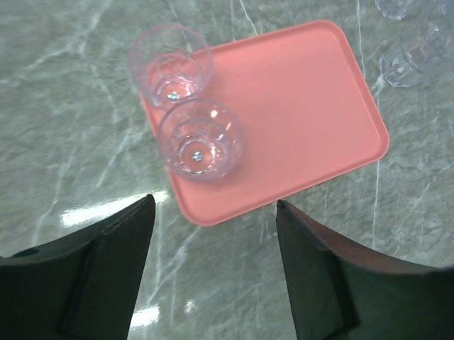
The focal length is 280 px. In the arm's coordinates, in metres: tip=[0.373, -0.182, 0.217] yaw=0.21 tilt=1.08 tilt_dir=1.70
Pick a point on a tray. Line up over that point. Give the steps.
Tray: at (292, 83)
Where the gripper would land: (195, 215)
Gap right in the image ~ 0.129 m
Gap up in the image ~ 0.187 m
Image right, in the arm's axes = (cos(yaw), sin(yaw)) = (cos(0.21), sin(0.21)) = (0.978, 0.208)
Image up, in the arm's axes = (-sin(yaw), cos(yaw)) = (-0.208, 0.978)
Move = gap right * image right + gap up * image up = 0.129 * (0.978, 0.208) + 0.187 * (-0.208, 0.978) = (0.087, 0.210) m
Target = tip + move = (0.373, -0.182) + (0.087, 0.210) = (0.460, 0.028) m
Distance to move = sqrt(0.087**2 + 0.210**2) = 0.227 m
Lined up before moving (within 0.02 m)? 0.227 >= 0.02, so no
